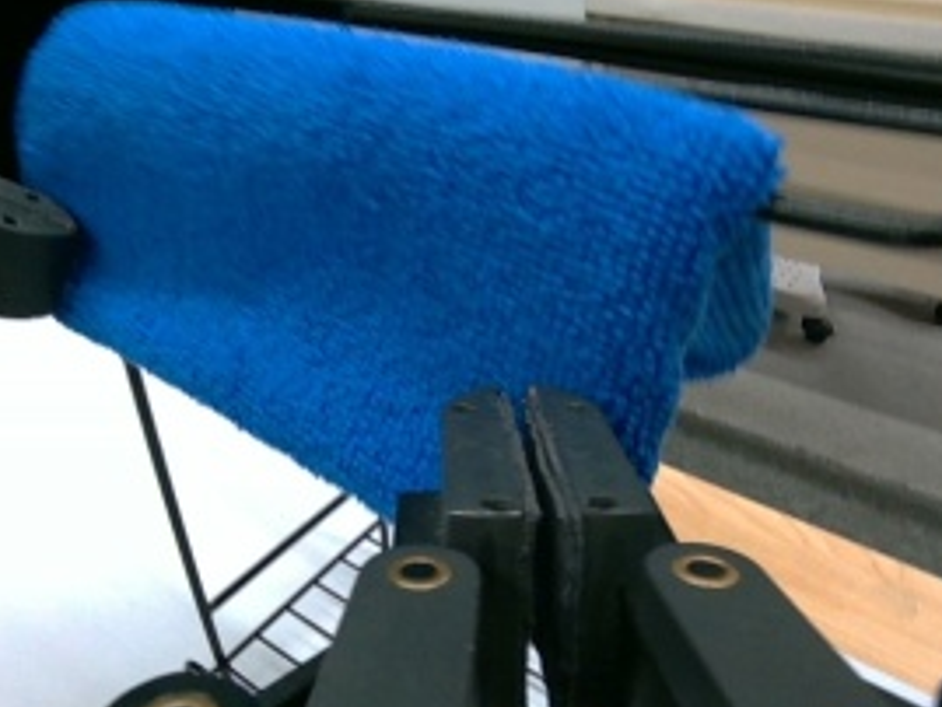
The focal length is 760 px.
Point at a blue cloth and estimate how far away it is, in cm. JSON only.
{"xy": [407, 222], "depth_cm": 13.0}
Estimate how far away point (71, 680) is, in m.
0.343
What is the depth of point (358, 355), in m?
0.141
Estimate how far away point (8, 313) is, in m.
0.166
